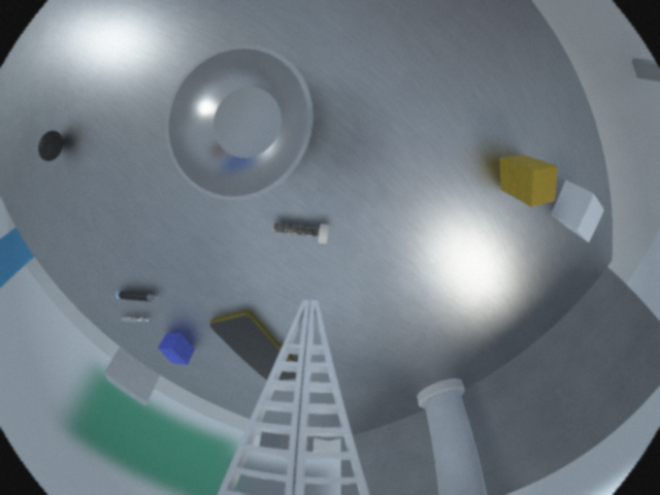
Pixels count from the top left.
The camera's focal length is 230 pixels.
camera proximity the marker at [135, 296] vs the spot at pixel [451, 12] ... the spot at pixel [451, 12]
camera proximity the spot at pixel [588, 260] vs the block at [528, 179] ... the block at [528, 179]
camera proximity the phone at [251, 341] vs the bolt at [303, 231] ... the bolt
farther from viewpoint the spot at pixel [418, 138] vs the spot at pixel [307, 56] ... the spot at pixel [418, 138]
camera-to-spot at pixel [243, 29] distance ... 0.11 meters
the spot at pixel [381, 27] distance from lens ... 0.11 meters
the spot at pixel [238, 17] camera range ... 0.10 meters
